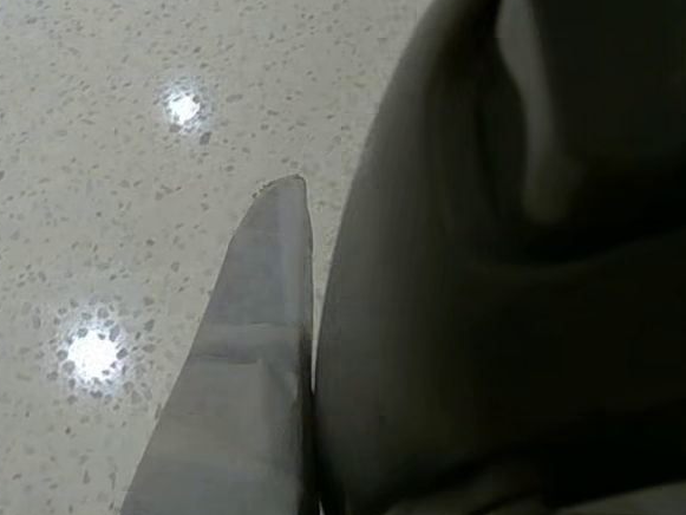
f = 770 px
I need to know: is the point at <196, 122> over 140 mm from the camera? Return a boolean. -> True
In this picture, how far from the camera is the point at <202, 238>? Report lengths in millimetres. -> ~268 mm.
The point at <41, 41> is how far from the camera? Report lengths in millimetres. -> ~310 mm.
